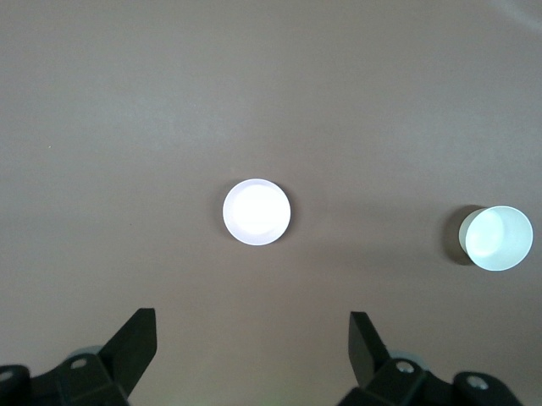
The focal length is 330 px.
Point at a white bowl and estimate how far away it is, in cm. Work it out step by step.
Position in the image: (257, 205)
Endpoints: (223, 211), (290, 211)
Span in pixels = 290 − 223 = 67 px
Real span ≈ 12.3 cm
Distance from the camera = focal length × real span ÷ span in pixels = 330 × 12.3 ÷ 67 = 60.6 cm
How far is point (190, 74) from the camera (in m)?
0.593
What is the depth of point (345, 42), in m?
0.582
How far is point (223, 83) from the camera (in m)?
0.595
